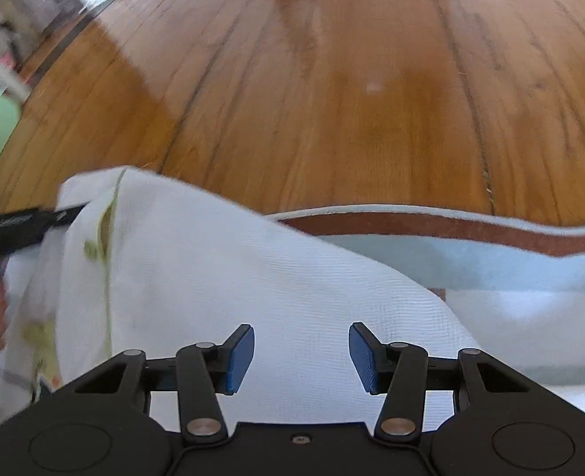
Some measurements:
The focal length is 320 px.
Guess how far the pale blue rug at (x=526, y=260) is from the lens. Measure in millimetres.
~201 mm

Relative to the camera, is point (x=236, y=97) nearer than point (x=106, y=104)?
yes

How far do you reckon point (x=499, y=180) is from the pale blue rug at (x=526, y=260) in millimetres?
~71 mm

